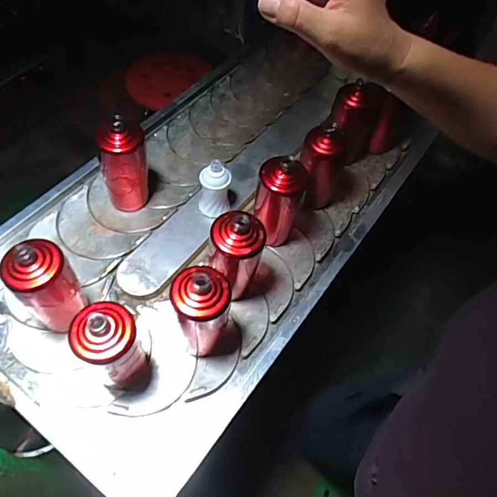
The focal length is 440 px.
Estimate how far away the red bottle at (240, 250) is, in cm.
71.0
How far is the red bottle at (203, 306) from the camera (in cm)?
65.8
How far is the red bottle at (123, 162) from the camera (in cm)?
79.9
